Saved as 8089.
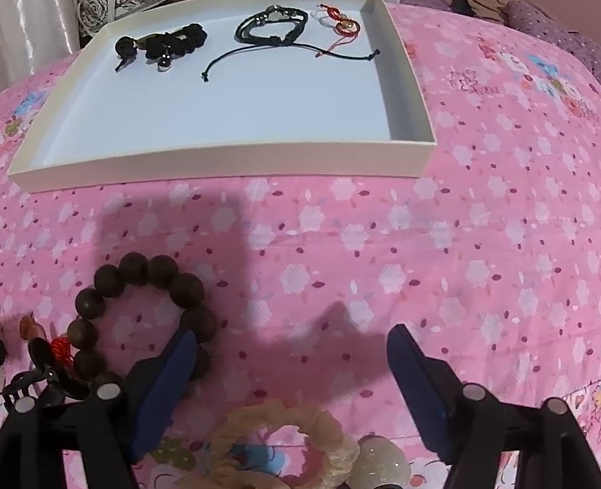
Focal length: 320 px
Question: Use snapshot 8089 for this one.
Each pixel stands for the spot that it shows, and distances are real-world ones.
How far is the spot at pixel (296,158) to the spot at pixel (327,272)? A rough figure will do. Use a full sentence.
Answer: The distance of the spot at pixel (296,158) from the spot at pixel (327,272) is about 7 centimeters.

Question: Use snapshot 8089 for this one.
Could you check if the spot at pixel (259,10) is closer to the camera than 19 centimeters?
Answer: No

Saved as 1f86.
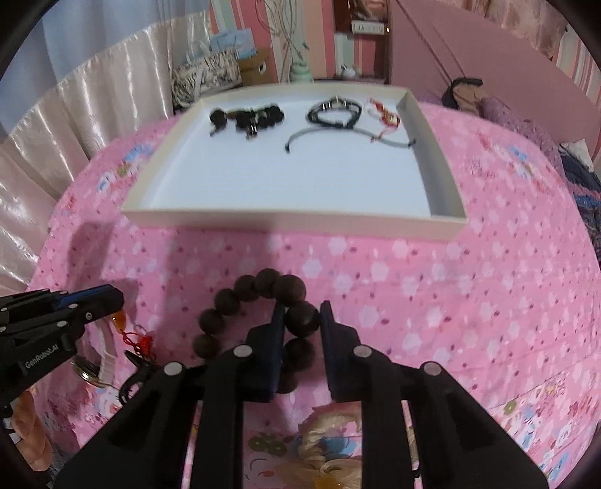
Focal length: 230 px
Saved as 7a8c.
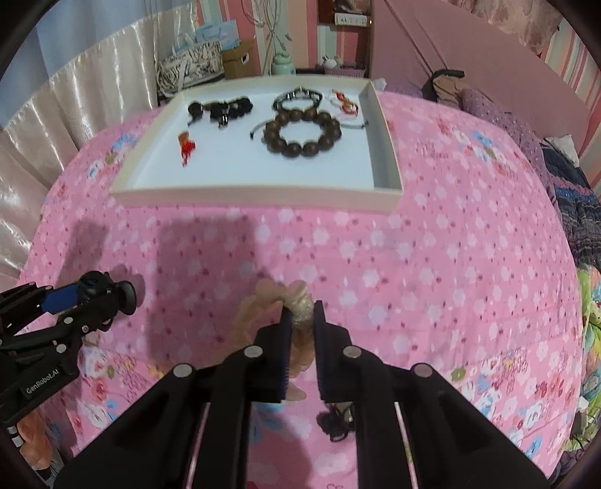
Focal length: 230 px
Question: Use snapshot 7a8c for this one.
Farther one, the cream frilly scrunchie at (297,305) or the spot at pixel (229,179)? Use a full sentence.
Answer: Given the cream frilly scrunchie at (297,305) and the spot at pixel (229,179), the farther one from the lens is the spot at pixel (229,179).

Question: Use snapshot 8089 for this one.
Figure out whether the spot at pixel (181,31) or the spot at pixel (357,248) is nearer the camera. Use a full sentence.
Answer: When the spot at pixel (357,248) and the spot at pixel (181,31) are compared by distance to the camera, the closer is the spot at pixel (357,248).

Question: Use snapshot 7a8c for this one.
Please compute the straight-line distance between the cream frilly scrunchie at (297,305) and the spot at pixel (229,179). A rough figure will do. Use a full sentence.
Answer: distance from the cream frilly scrunchie at (297,305) to the spot at pixel (229,179) is roughly 18 centimeters

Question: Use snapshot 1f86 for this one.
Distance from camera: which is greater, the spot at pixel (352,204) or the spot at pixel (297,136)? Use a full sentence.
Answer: Between the spot at pixel (352,204) and the spot at pixel (297,136), the more distant from the lens is the spot at pixel (297,136).

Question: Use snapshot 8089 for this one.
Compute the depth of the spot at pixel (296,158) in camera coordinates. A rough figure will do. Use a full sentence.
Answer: Measured from the camera, the spot at pixel (296,158) is 18 centimeters away.

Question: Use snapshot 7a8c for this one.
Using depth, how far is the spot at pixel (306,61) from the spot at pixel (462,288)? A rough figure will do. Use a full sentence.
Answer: The straight-line distance between the spot at pixel (306,61) and the spot at pixel (462,288) is 119 centimeters.

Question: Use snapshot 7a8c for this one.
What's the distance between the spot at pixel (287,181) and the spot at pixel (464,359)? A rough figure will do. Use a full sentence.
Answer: The estimated distance from the spot at pixel (464,359) to the spot at pixel (287,181) is 24 centimeters.

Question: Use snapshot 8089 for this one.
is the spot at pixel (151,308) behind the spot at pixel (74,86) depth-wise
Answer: No

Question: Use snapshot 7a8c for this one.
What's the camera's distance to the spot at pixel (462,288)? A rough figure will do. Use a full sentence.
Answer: Measured from the camera, the spot at pixel (462,288) is 17 centimeters away.

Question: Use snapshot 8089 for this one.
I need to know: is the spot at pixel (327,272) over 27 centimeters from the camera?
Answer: No

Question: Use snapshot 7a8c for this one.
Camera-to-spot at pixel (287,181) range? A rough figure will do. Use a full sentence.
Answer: Measured from the camera, the spot at pixel (287,181) is 24 centimeters away.

